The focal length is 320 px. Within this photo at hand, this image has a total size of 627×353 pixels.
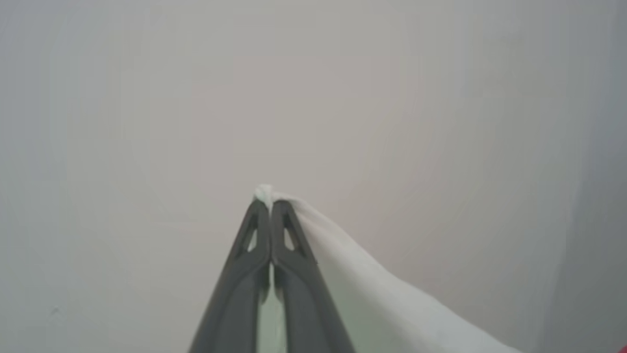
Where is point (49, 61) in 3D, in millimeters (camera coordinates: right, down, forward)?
(-244, -106, 257)

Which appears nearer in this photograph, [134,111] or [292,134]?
[134,111]

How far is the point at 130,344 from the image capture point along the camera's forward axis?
0.334m

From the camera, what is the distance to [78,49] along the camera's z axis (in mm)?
262

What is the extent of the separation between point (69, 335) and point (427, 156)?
1.547 ft

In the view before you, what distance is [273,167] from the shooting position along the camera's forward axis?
33.8cm

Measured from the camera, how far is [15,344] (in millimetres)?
297

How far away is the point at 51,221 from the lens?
282mm

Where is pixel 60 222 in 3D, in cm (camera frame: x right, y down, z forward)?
(-24.8, 4.7, 28.4)

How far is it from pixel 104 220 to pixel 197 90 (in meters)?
0.160

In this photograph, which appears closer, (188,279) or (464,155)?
(188,279)

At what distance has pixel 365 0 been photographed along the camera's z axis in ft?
1.065

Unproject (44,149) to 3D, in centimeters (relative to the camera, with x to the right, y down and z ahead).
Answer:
(-25.2, -2.4, 26.5)

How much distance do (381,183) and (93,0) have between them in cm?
36.6

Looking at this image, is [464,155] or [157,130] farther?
[464,155]

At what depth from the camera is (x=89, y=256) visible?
30.0cm

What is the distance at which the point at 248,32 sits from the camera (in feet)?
0.966

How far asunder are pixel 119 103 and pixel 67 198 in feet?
0.352

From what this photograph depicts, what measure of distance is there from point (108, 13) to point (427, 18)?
0.341 m

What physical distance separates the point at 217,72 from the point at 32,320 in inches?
12.66

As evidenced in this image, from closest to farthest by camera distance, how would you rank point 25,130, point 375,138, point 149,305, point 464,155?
point 25,130 → point 149,305 → point 375,138 → point 464,155

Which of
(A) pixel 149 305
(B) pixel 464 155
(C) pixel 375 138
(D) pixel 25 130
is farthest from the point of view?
(B) pixel 464 155

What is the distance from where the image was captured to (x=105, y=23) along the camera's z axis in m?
0.269
